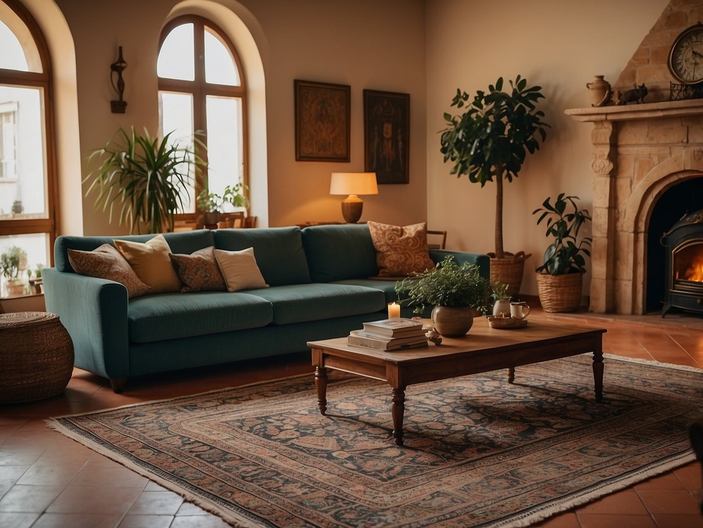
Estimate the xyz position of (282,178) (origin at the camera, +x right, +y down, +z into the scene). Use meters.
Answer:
(-0.64, -0.80, 7.50)

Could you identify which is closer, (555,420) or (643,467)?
(643,467)

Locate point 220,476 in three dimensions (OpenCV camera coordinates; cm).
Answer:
(-50, 80, 305)

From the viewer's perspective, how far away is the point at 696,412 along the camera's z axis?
387 centimetres

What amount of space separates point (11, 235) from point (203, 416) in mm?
3150

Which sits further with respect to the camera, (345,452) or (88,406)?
(88,406)

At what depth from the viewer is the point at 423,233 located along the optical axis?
20.0ft

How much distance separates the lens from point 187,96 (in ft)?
23.6

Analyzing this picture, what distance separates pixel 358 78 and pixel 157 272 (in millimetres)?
3821

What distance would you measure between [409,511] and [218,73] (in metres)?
5.55

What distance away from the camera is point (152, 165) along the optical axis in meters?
6.04

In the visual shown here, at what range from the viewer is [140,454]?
10.9ft

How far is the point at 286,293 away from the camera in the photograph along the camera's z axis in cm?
510

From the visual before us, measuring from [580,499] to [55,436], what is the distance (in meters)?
2.26

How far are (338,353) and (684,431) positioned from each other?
1.58 m

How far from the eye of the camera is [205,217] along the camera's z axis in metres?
6.91

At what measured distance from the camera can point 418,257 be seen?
19.6ft

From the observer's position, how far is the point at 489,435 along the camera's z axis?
3532 mm

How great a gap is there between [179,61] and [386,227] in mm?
2512

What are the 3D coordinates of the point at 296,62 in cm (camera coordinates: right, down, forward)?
(-51, -188, 752)

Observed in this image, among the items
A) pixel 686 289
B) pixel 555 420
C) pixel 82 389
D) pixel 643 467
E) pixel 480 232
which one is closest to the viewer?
pixel 643 467

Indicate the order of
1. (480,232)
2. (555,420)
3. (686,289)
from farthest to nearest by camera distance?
(480,232), (686,289), (555,420)

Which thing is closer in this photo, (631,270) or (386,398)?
(386,398)
